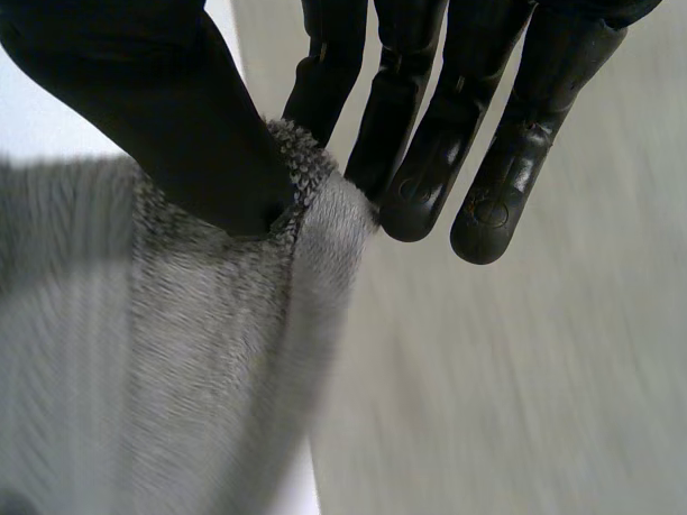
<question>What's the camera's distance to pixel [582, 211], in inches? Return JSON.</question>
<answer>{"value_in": 22.2}</answer>
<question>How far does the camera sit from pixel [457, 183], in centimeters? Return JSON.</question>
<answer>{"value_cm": 60.9}</answer>
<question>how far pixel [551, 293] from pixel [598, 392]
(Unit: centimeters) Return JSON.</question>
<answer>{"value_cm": 13.3}</answer>
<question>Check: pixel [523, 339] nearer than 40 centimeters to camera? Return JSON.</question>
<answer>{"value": false}</answer>
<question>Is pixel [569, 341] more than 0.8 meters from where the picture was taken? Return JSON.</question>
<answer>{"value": false}</answer>
